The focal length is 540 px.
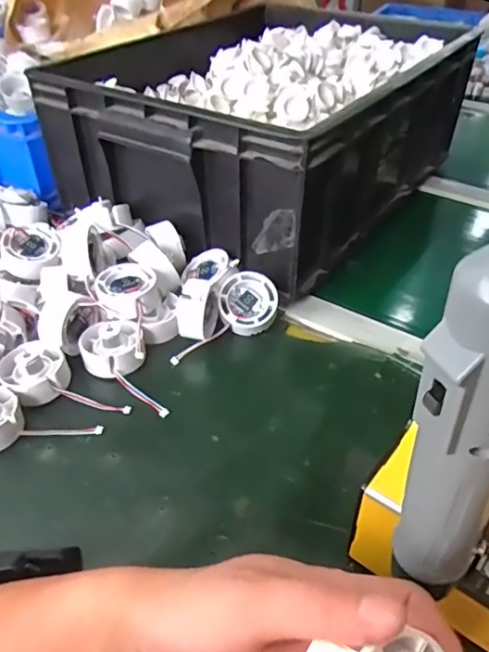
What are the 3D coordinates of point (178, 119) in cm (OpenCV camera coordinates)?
(-5.9, -18.4, 49.1)

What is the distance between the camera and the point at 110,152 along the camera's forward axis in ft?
1.870

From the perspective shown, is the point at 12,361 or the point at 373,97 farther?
the point at 373,97

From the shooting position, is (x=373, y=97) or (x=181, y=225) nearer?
(x=373, y=97)

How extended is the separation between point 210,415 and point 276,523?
0.114 m

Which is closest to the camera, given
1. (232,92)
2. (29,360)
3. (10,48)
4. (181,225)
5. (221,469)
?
(221,469)

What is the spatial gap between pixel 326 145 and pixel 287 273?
0.123 meters

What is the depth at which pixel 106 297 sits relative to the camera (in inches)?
18.62

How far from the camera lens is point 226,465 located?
393mm

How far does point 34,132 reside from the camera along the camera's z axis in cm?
63.1

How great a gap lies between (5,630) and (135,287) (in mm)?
305

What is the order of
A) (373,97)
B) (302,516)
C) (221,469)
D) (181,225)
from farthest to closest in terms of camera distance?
1. (181,225)
2. (373,97)
3. (221,469)
4. (302,516)

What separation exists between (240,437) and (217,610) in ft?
0.726

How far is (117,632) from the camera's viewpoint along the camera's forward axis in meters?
0.226

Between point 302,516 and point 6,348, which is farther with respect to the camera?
point 6,348

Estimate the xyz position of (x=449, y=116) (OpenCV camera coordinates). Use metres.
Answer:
(0.277, -0.283, 0.752)

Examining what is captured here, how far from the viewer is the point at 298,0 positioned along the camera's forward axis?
3.108ft

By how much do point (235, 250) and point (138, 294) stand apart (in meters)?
0.116

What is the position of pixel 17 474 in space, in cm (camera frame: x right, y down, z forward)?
(-16.8, 11.0, 39.2)

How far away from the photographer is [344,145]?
48.5cm

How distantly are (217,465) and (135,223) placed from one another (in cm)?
30.7

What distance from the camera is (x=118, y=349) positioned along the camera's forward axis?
46.7cm

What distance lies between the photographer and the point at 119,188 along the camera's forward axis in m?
0.604
